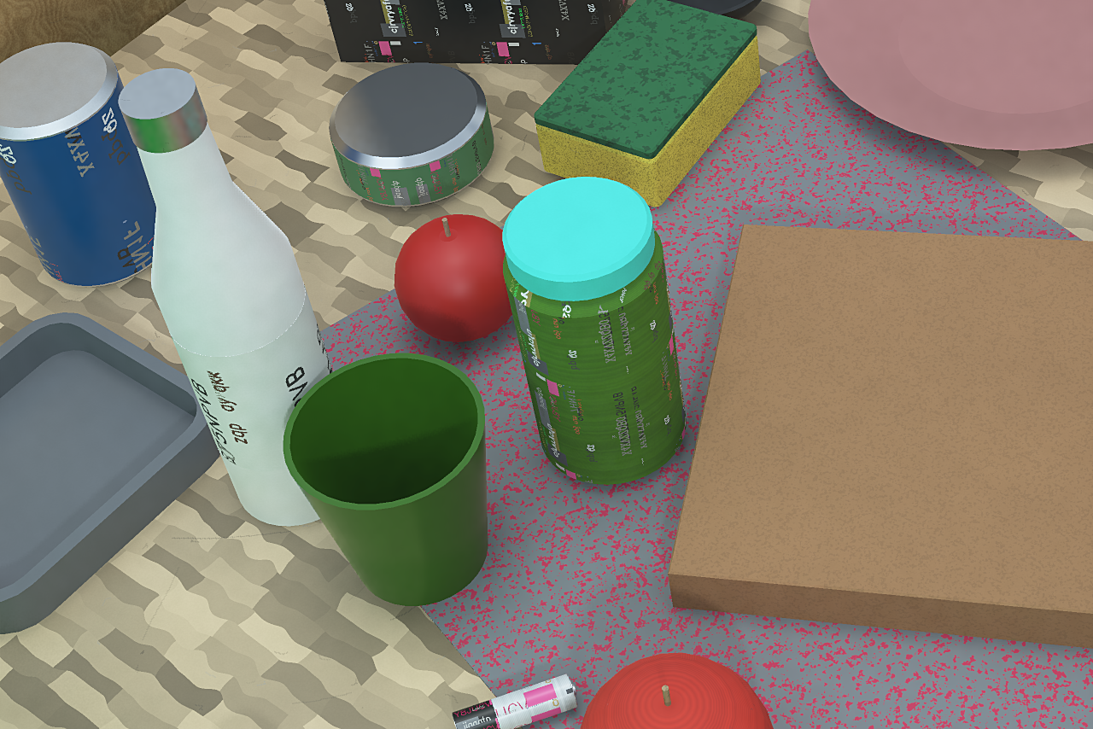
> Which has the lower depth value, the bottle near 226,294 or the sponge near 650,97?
bottle
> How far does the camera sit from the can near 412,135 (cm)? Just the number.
100.1
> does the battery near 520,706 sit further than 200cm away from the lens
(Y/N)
N
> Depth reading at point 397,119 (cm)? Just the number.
101.2
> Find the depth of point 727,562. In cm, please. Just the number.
79.8
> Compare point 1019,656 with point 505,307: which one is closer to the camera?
point 1019,656
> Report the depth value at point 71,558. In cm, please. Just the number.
86.1
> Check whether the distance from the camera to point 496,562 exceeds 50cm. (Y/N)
Y
